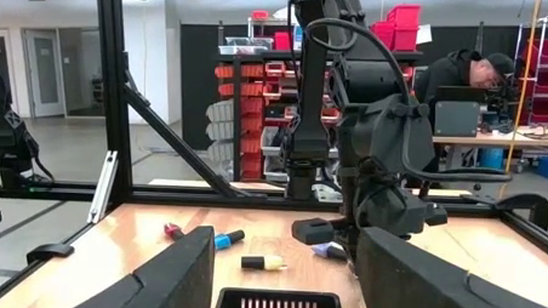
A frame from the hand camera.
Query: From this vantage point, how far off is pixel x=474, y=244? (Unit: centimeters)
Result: 63
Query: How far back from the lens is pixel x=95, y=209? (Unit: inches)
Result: 27
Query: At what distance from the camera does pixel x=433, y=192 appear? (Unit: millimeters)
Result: 858
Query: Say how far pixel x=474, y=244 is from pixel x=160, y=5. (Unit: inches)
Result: 195
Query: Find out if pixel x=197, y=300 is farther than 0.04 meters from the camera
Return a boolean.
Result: True
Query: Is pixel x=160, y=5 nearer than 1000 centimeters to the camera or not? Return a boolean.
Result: True
